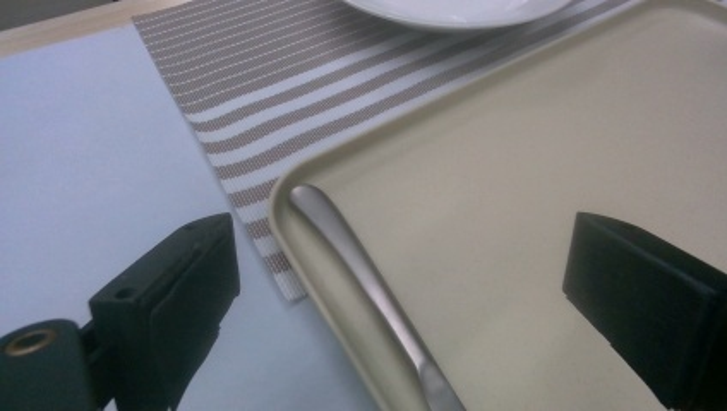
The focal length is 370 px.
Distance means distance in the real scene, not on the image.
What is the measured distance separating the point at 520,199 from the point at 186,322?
17.2cm

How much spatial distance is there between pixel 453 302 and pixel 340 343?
0.053 metres

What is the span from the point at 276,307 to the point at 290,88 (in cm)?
15.4

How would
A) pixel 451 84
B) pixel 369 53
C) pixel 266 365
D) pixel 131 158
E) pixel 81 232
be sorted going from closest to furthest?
pixel 266 365 < pixel 81 232 < pixel 131 158 < pixel 451 84 < pixel 369 53

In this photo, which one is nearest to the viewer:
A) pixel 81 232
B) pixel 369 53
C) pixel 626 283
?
pixel 626 283

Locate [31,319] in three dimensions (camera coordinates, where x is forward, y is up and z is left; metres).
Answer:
(0.158, -0.049, 0.141)

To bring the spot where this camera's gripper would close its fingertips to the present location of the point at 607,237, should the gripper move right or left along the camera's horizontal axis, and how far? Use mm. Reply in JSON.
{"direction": "right", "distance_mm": 41}

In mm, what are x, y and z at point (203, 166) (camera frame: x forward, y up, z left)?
(210, 21, 90)

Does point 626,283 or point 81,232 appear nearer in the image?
point 626,283

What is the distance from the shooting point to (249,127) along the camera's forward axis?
0.230 meters

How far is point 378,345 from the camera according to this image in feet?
0.506

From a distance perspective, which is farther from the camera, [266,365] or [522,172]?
[522,172]

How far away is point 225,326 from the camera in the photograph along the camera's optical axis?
15.9 cm

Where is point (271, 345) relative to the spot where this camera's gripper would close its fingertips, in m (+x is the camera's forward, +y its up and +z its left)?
(0.043, -0.053, 0.049)

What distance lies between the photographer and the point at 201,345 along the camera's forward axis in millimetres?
75

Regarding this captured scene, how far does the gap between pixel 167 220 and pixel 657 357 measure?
0.646ft

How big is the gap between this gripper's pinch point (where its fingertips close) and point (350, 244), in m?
0.069

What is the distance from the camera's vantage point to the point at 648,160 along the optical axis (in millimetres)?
210

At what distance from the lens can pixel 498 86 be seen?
0.801ft

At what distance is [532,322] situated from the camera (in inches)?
6.22

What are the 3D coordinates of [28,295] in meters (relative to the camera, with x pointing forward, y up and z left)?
(0.164, -0.040, 0.149)

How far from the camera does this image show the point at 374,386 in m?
0.138

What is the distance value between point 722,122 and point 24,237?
15.69 inches

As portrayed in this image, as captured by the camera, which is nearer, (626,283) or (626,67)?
(626,283)

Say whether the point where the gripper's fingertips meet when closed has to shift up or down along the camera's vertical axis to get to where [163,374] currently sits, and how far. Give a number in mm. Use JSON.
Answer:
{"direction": "down", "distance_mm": 22}

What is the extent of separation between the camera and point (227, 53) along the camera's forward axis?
278mm

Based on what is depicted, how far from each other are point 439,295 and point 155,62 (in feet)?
0.855
